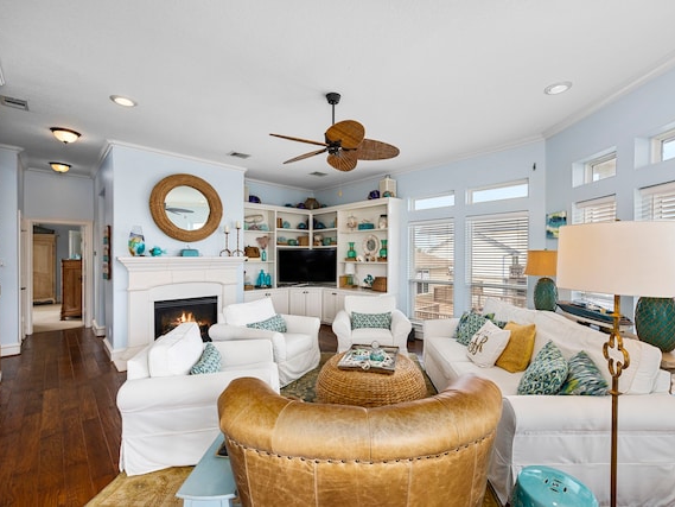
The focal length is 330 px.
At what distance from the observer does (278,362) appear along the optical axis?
331 centimetres

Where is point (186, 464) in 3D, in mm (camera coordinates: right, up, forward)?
(-966, -1366, 2163)

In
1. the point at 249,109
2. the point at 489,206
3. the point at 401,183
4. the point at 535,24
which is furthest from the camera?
the point at 401,183

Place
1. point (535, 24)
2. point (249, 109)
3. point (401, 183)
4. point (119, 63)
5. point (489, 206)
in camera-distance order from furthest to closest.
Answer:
1. point (401, 183)
2. point (489, 206)
3. point (249, 109)
4. point (119, 63)
5. point (535, 24)

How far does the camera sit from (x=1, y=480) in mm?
2133

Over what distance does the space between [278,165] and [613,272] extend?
4740 millimetres

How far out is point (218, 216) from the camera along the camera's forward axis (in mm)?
4978

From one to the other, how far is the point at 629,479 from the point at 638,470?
68 mm

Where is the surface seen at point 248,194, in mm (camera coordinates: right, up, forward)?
(-1626, 1099, 6141)

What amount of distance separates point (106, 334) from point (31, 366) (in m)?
0.92

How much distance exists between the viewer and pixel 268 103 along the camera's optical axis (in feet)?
10.2

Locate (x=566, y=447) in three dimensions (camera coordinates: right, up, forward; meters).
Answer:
(1.25, -1.05, 1.71)

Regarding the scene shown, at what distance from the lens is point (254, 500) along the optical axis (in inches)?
41.5

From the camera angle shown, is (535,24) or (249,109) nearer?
(535,24)

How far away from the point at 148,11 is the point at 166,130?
2031 millimetres

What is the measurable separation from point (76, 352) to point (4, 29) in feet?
13.6

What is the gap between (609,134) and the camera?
9.49 feet

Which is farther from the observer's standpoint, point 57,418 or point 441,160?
point 441,160

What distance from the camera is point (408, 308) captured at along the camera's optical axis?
17.8ft

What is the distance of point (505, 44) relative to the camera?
2.15 metres

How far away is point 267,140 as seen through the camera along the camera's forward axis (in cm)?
413

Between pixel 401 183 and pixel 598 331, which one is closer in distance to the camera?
pixel 598 331

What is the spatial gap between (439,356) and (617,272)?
2050 mm
